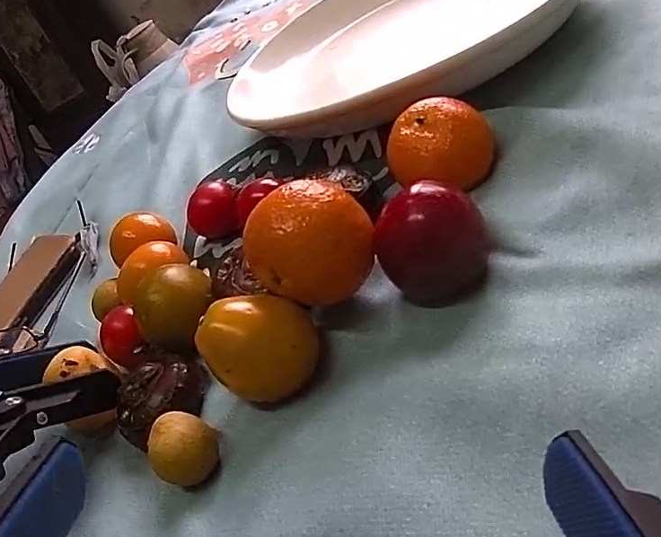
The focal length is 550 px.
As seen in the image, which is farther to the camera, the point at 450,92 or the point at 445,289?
the point at 450,92

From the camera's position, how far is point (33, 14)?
1432 mm

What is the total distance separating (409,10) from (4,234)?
0.423m

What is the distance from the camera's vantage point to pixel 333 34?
0.415 m

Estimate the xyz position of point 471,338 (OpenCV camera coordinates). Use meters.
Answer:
(0.043, 0.022, 0.166)

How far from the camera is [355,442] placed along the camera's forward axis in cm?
15.9

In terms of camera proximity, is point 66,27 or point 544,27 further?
point 66,27

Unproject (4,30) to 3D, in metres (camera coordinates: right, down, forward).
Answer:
(-1.120, -0.830, 1.539)

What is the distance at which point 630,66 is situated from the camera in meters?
0.211

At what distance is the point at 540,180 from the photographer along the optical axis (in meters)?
0.195

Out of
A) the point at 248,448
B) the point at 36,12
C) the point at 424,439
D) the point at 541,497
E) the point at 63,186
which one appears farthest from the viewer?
the point at 36,12

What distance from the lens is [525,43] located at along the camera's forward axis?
0.234 meters

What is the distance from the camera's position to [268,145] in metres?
0.344

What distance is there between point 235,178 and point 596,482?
0.289m

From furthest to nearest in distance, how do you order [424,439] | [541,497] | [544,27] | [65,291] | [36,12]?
[36,12]
[65,291]
[544,27]
[424,439]
[541,497]

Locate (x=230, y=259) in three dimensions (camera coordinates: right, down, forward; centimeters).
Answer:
(-4.2, -0.4, 23.0)

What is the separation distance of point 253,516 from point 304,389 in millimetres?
48

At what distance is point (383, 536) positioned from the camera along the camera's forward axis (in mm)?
132

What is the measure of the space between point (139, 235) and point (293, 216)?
5.47 inches

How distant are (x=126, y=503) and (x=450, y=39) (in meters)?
0.303

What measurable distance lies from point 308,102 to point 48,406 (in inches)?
9.71

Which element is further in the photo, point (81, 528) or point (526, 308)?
point (81, 528)

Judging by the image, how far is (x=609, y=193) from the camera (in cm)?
17.3
